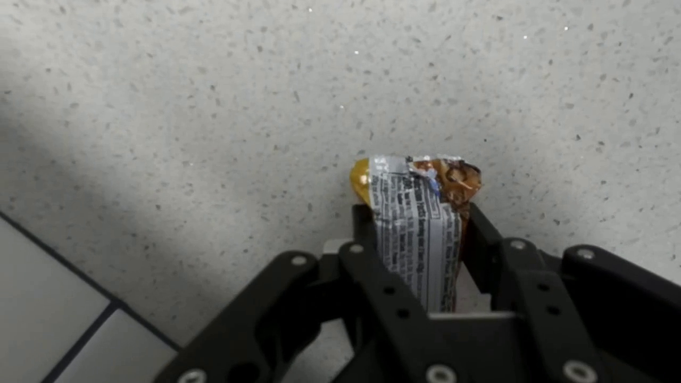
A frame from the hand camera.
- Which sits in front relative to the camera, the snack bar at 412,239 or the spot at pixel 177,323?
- The snack bar at 412,239.
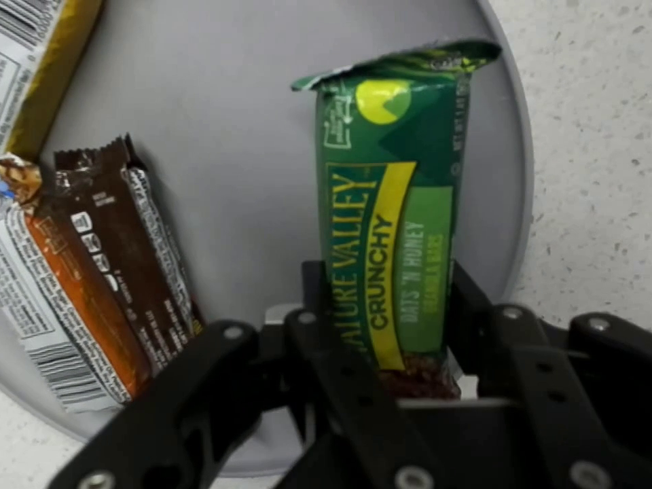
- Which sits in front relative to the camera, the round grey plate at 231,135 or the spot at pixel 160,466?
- The spot at pixel 160,466.
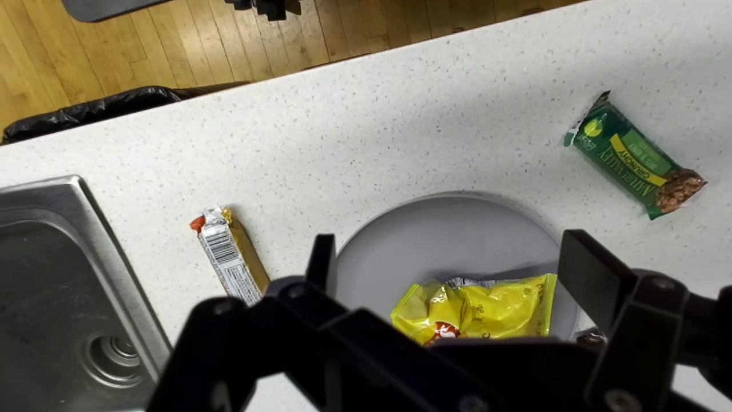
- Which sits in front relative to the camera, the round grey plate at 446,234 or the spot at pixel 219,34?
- The round grey plate at 446,234.
